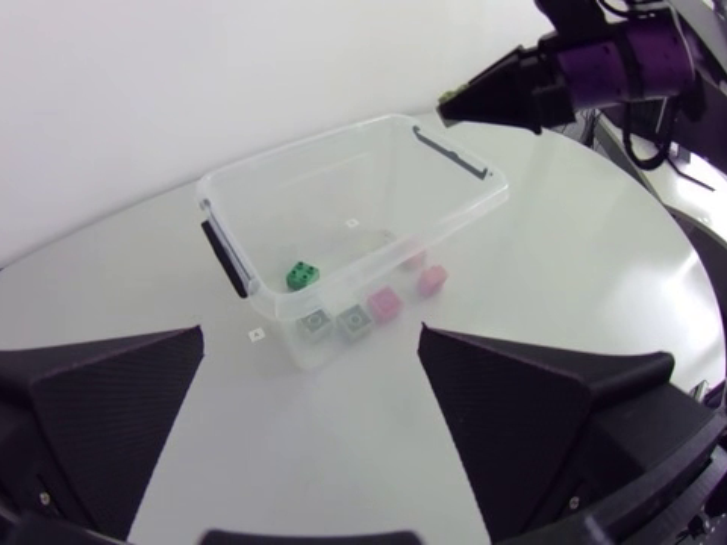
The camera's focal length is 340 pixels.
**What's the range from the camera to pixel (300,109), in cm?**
Approx. 64.3 cm.

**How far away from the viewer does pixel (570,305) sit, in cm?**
Approx. 45.6 cm.

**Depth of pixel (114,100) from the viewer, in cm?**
Approx. 40.3 cm.

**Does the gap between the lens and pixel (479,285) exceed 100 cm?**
No.

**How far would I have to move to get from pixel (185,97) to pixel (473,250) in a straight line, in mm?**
Approx. 549 mm.

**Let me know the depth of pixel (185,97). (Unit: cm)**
Approx. 48.3 cm.

